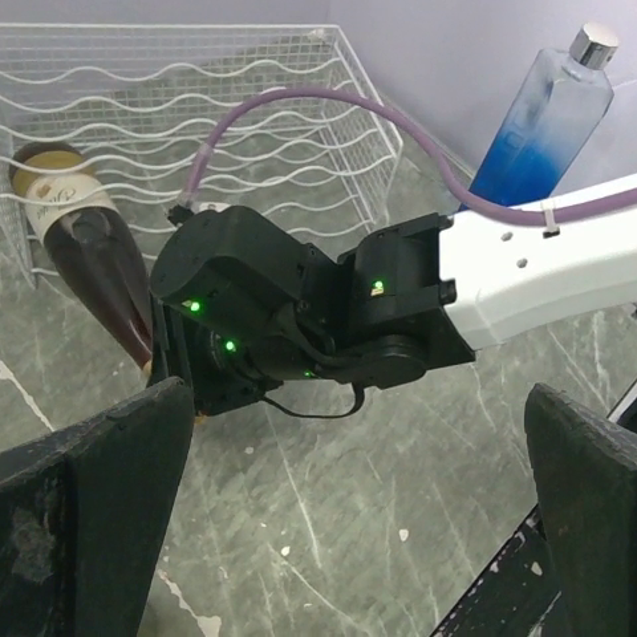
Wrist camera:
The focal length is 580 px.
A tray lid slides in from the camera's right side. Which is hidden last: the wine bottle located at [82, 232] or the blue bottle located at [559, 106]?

the wine bottle

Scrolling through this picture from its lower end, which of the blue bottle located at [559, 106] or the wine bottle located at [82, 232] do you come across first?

the wine bottle

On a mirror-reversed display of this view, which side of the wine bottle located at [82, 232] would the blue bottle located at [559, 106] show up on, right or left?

left

